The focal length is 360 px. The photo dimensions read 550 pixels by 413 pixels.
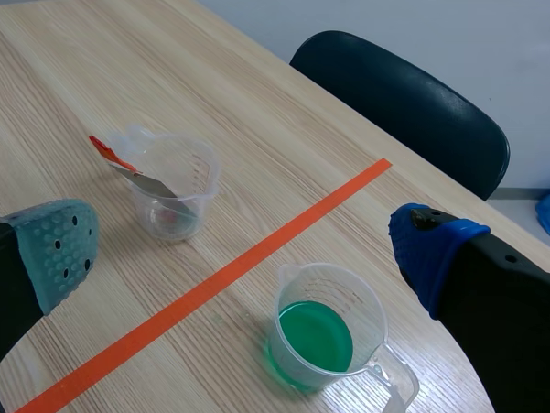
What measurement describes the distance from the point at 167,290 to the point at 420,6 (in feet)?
3.101

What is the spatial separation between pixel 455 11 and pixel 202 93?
0.763m

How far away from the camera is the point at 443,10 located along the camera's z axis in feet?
3.027

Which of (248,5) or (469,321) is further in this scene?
(248,5)

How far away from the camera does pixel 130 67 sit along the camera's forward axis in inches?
23.13

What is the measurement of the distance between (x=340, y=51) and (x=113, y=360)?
608mm

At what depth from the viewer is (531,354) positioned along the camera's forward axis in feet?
0.220

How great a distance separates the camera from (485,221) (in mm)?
515

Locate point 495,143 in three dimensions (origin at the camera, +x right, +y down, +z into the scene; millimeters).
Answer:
(344, -98, 550)

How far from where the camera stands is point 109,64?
580 millimetres

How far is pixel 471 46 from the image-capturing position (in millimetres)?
1012

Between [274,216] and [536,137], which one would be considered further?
[536,137]

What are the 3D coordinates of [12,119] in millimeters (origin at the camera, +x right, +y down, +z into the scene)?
(-345, -114, 467)

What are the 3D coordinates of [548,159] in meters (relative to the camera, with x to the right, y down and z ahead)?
(1.116, -0.190, 1.432)

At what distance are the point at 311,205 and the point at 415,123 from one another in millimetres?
285

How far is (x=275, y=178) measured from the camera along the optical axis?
490 millimetres

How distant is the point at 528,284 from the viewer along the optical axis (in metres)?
0.066

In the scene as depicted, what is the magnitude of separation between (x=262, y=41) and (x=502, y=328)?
96.9cm

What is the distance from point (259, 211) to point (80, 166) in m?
0.226

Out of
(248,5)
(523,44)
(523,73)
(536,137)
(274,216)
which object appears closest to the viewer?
(274,216)

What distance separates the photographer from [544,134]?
131.5 cm

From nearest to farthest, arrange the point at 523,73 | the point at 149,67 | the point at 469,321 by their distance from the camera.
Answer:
the point at 469,321 → the point at 149,67 → the point at 523,73

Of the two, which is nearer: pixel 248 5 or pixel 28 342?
pixel 28 342
